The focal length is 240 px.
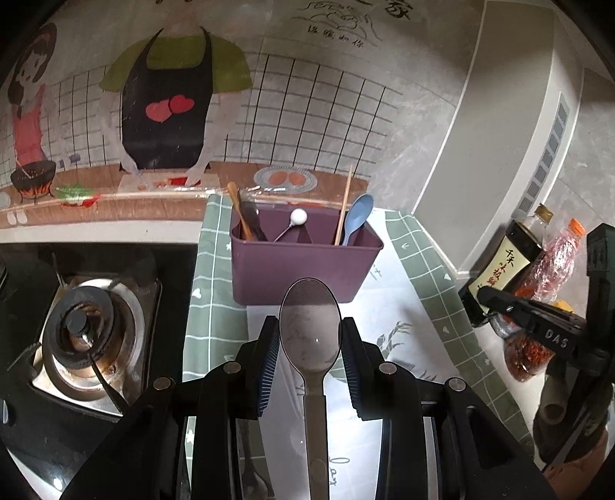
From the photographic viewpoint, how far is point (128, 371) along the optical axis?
7.17 inches

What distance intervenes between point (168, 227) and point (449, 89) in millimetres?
615

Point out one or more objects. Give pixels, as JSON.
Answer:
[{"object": "stove", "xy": [88, 335]}]

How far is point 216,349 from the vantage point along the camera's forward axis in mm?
245

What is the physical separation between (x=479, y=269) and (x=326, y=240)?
1.105 ft

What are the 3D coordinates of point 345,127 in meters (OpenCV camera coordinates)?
(0.065, -0.232, 0.363)

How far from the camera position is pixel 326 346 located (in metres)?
0.114

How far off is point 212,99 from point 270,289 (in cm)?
30.4

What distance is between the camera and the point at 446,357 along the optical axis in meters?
0.309

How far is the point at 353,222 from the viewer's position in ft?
1.105

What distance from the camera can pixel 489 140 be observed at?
295 millimetres

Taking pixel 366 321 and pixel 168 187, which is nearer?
pixel 366 321

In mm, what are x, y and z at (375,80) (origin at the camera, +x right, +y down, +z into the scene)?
(115, -305, 306)

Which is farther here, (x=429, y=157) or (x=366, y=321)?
(x=429, y=157)

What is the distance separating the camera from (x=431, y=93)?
0.326 metres

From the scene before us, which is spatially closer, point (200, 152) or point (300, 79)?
point (300, 79)

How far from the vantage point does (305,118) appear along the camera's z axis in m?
0.340

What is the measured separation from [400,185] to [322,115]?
233 millimetres
